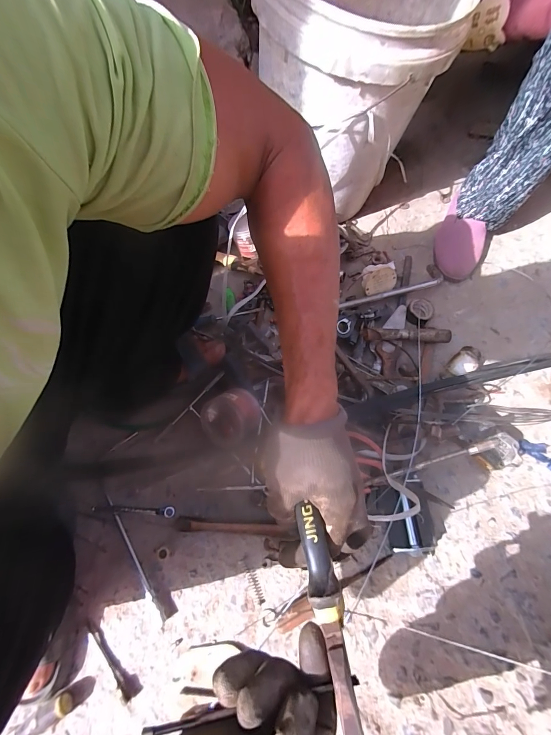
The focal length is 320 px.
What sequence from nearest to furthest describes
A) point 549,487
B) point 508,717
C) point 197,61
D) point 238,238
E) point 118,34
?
point 118,34, point 197,61, point 508,717, point 549,487, point 238,238

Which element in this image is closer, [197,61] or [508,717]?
[197,61]

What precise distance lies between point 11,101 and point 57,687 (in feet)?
2.255

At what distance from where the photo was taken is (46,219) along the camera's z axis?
6.68 inches

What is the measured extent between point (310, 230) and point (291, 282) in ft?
0.144

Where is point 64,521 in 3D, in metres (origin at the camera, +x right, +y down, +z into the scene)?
(-0.349, 0.255, 0.530)

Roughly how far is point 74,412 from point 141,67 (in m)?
0.483

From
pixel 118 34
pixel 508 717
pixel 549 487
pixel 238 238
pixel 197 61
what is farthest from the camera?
pixel 238 238

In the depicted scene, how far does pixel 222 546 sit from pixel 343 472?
0.359 metres

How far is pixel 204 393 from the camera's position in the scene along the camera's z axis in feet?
1.928

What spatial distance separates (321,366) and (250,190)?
0.158m

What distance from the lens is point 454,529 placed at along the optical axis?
51.6 cm

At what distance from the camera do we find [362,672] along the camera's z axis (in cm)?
46.0

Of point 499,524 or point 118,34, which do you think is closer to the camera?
point 118,34

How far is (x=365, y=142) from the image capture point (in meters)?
0.541

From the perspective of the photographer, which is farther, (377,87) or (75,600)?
(75,600)

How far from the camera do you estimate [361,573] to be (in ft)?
1.620

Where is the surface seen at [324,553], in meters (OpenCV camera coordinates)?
(0.037, 0.142, 0.243)

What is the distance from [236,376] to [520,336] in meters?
0.567

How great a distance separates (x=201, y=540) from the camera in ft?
1.718

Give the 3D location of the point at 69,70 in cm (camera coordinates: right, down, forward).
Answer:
(-9.1, -13.1, 14.1)

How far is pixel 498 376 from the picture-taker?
559 millimetres

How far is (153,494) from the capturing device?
550mm
